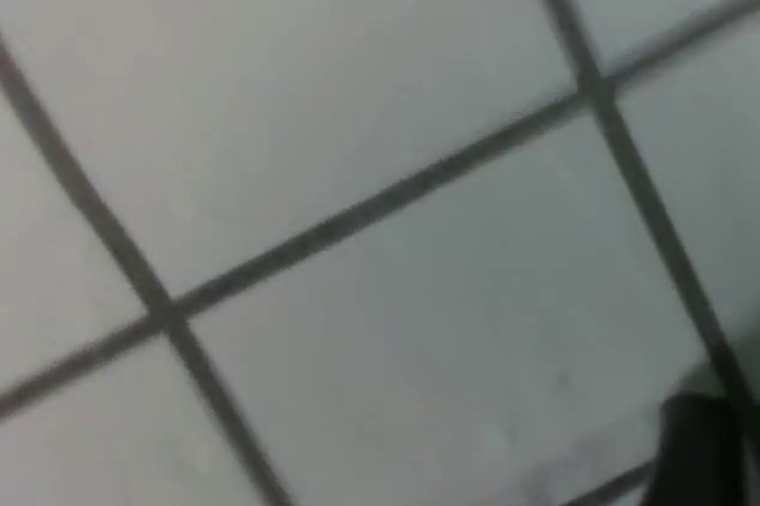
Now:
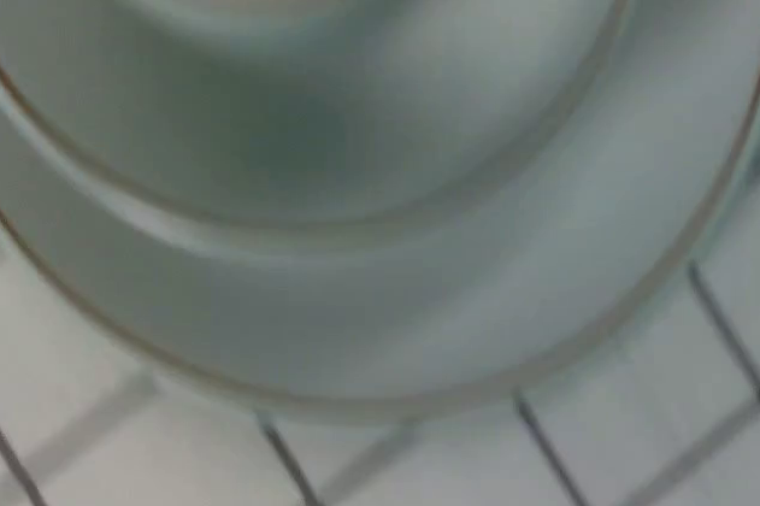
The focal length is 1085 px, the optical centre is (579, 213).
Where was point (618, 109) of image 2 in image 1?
out of view
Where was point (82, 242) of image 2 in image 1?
out of view
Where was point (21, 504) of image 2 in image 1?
out of view
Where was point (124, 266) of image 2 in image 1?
out of view
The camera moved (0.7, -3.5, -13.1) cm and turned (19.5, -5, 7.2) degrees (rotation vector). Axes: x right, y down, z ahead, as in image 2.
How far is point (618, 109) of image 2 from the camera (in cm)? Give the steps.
Match in image 1: out of view, so can't triangulate
Depth by eye ~ 23.8 cm
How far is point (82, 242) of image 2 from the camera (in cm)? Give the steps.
Match in image 1: out of view, so can't triangulate
Depth by eye ~ 21.9 cm
